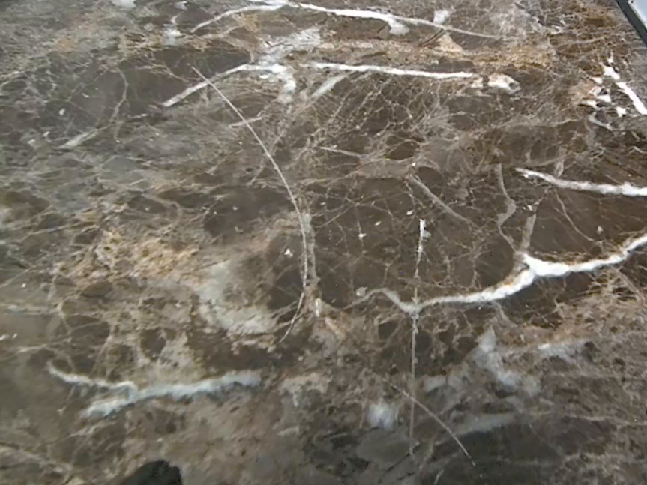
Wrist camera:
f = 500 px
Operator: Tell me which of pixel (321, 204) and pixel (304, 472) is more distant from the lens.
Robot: Pixel (321, 204).
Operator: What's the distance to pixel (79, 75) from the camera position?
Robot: 23 centimeters.
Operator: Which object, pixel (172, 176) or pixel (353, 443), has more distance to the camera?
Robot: Pixel (172, 176).
